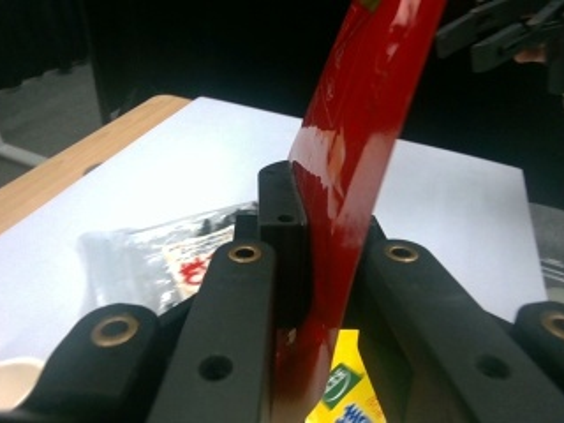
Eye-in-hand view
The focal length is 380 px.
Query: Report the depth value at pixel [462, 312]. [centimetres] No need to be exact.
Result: 6 cm
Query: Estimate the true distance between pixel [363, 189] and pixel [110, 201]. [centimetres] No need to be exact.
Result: 41 cm
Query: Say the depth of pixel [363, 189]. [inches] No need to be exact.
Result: 3 in
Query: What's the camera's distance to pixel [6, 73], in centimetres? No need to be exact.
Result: 210 cm
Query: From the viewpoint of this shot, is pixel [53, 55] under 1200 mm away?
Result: No
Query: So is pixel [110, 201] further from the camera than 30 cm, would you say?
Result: Yes
